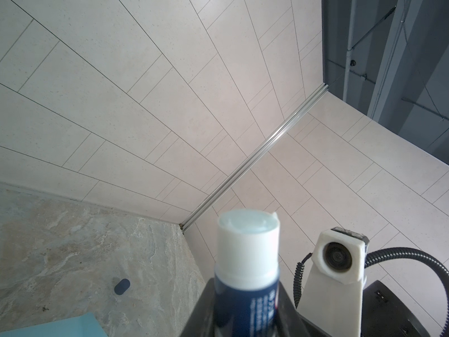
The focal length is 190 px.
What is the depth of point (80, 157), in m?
0.516
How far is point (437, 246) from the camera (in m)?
0.598
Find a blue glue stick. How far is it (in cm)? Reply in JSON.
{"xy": [247, 269], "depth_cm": 6.7}
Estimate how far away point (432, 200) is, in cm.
63.8
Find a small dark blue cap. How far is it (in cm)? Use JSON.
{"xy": [123, 284], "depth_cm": 46.9}
